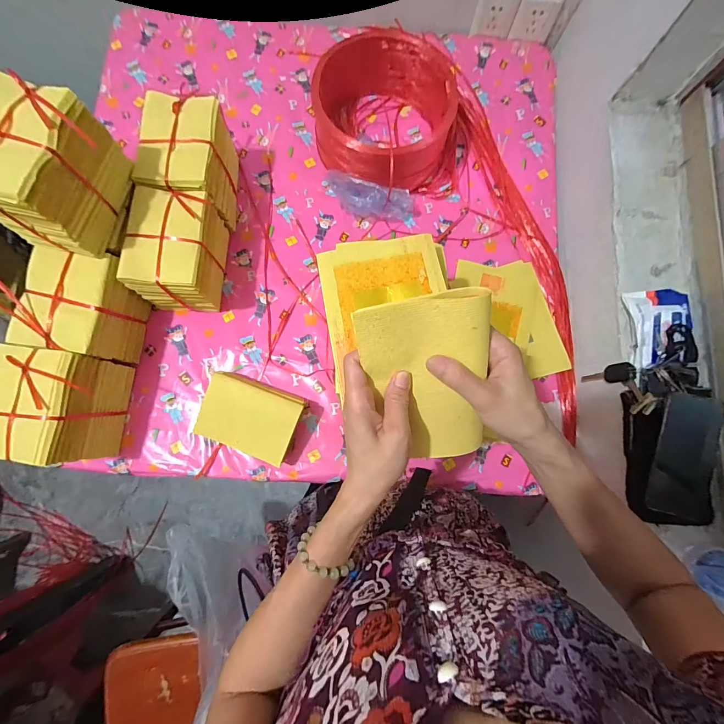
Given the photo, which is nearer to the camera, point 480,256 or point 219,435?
point 219,435

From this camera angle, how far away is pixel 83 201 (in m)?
0.473

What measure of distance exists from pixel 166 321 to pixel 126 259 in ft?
0.499

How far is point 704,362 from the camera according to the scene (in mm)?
509

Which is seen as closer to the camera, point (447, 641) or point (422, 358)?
point (447, 641)

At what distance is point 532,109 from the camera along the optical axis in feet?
2.509

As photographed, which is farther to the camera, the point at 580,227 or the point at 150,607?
the point at 150,607

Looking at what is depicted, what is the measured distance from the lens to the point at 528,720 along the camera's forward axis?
0.171m

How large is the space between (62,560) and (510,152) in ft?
6.150

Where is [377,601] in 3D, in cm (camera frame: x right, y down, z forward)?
(1.2, 18.2, 26.1)

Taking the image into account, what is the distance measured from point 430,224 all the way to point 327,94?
32.8 centimetres

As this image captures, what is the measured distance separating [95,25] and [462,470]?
1362 millimetres

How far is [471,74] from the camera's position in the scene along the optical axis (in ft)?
2.537

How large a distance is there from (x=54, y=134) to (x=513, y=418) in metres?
0.606

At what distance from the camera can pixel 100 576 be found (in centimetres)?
116.5

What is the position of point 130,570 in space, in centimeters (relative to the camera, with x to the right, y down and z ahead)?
(-82.5, 74.3, 122.8)

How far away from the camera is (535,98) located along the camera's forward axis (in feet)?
2.507

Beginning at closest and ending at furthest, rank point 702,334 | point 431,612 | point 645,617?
point 431,612, point 645,617, point 702,334

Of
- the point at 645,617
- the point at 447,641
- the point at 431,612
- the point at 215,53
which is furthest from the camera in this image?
the point at 215,53

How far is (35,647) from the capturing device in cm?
104.0

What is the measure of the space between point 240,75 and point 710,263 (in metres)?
0.952

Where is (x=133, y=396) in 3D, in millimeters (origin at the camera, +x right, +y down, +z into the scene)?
(-417, 64, 628)

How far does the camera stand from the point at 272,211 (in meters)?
0.705
